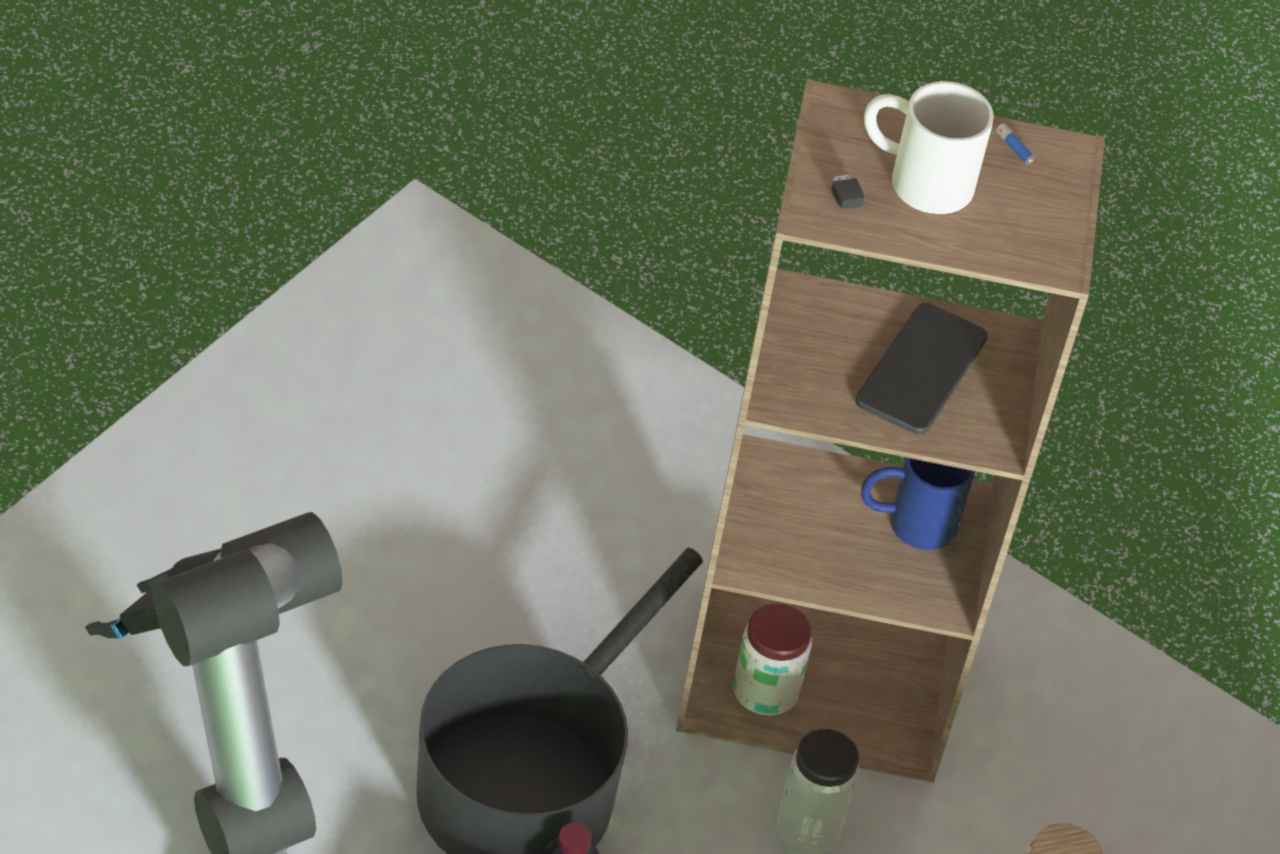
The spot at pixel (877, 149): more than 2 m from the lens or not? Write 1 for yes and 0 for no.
1
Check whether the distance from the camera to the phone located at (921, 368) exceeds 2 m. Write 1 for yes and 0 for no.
1
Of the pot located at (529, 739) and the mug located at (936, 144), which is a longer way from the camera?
the pot
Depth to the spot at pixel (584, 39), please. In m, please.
4.81 m
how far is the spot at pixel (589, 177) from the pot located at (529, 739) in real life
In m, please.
1.62 m
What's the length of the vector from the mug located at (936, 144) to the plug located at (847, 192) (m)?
0.09 m
